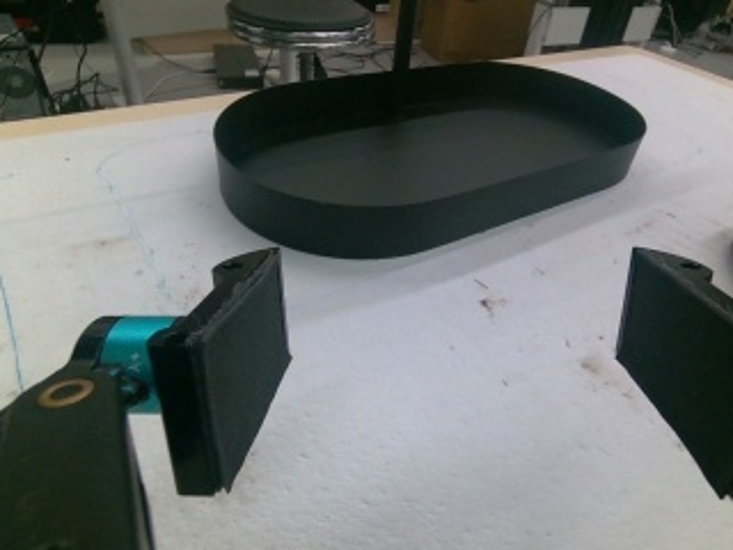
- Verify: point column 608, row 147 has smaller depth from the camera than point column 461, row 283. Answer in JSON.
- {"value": false}
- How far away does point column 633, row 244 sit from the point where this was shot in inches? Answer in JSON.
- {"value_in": 10}
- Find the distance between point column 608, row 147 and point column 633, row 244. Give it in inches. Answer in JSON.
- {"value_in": 5}
